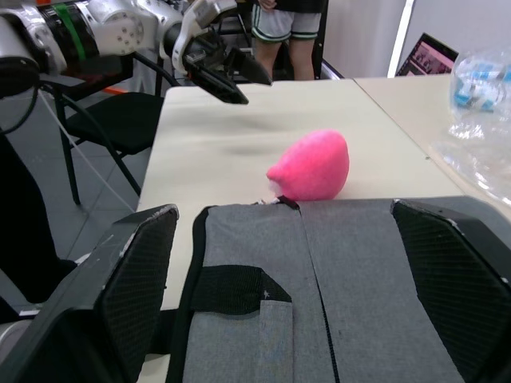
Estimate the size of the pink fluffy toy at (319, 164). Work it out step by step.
True size: about 7.7 cm
Endpoints: (270, 168), (348, 163)
Size in pixels = sqrt((348 - 270)^2 + (168 - 163)^2) = 78 px
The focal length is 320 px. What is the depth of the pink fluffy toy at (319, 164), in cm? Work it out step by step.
Distance = focal length * true size / size in pixels = 320 * 7.7 / 78 = 31.6 cm
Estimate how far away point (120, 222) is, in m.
0.08
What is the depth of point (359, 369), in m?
0.19
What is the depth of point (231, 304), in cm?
22.4
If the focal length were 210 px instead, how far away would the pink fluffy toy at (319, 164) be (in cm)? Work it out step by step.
Distance = focal length * true size / size in pixels = 210 * 7.7 / 78 = 20.7 cm
